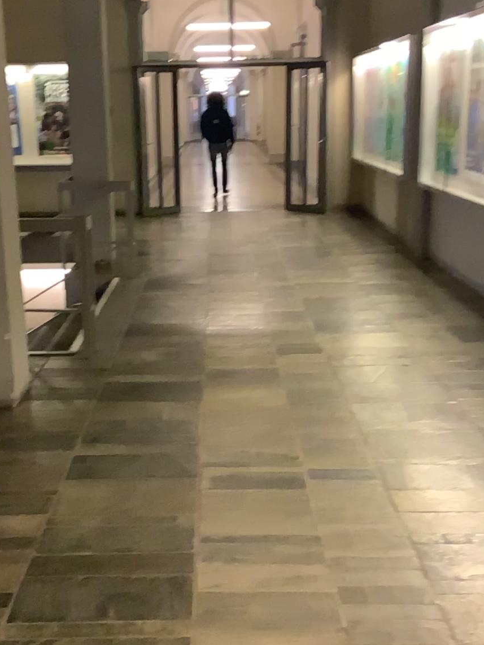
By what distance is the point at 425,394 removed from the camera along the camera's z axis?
4870 millimetres

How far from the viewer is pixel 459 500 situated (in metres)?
3.58

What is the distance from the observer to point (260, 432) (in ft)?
14.2

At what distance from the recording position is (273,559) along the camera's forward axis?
3108 mm

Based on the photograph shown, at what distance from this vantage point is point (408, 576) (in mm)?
2996

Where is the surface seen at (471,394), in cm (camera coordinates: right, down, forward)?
(122, 38, 488)

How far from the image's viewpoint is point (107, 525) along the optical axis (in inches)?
133

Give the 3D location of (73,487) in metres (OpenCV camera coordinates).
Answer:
(-0.70, 0.68, 3.71)

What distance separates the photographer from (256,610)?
2790 millimetres

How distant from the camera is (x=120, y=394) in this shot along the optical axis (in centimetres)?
490

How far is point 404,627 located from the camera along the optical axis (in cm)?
270
